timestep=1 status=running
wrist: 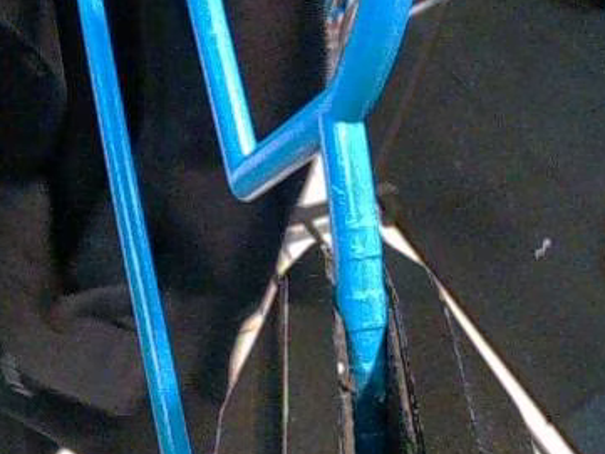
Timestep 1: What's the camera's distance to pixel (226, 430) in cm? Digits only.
7.5
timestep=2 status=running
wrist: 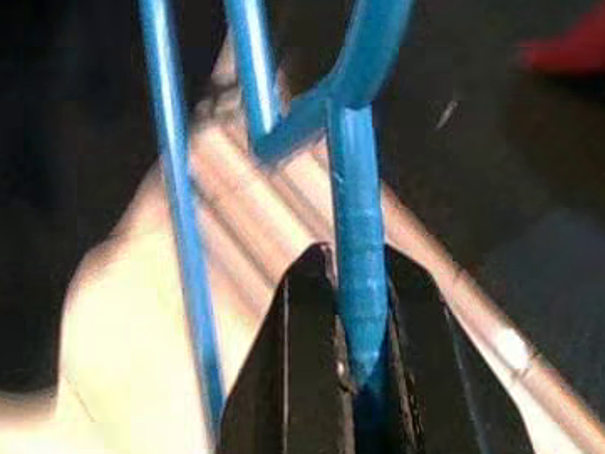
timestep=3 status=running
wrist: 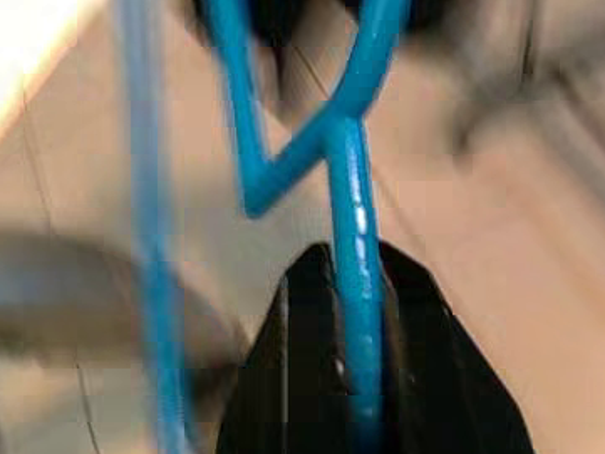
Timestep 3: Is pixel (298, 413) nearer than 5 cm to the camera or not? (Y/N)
N
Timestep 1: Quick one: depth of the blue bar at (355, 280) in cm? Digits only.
8.3
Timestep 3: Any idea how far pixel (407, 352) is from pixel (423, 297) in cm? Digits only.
1.0
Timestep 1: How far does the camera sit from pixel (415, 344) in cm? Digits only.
8.1
